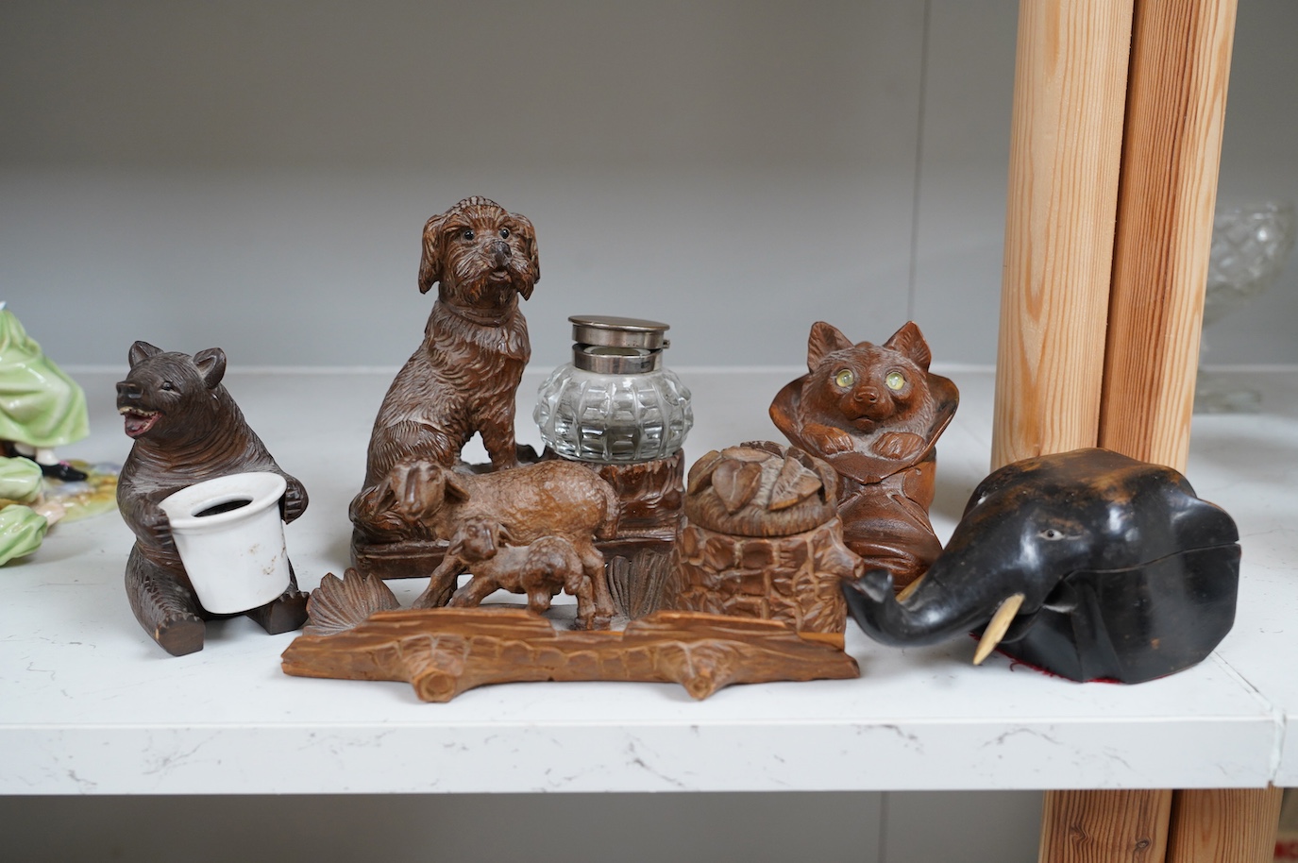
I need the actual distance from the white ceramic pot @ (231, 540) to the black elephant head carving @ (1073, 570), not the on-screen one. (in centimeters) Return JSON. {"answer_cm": 31.0}
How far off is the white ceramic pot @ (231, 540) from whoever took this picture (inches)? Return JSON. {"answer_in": 22.3}
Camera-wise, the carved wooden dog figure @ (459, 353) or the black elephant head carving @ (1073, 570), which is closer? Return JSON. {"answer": "black elephant head carving"}
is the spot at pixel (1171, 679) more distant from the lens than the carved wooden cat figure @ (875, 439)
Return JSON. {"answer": false}
